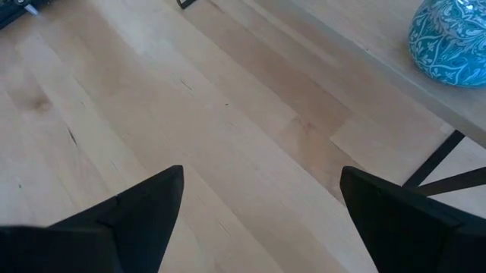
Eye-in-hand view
(1) Fingertips to the round light blue patterned holder at pixel (448, 29), what's the distance?
Solution: About 0.114 meters
